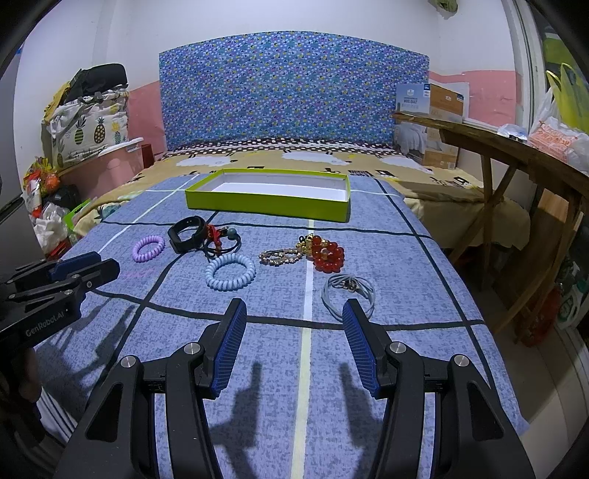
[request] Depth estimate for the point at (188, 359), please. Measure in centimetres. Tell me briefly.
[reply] The point at (188, 359) appears at a camera distance of 6.7 centimetres.
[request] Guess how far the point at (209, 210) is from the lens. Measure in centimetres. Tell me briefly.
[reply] The estimated depth of the point at (209, 210) from the camera is 36.7 centimetres.
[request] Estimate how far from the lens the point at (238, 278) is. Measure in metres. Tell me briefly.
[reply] The camera sees the point at (238, 278) at a depth of 0.214 metres.
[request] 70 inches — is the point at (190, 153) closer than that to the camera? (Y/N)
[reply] Y
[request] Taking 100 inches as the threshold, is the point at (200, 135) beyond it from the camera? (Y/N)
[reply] N
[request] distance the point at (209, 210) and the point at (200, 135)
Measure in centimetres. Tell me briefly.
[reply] Measured in 3D, the distance from the point at (209, 210) to the point at (200, 135) is 135.1 centimetres.
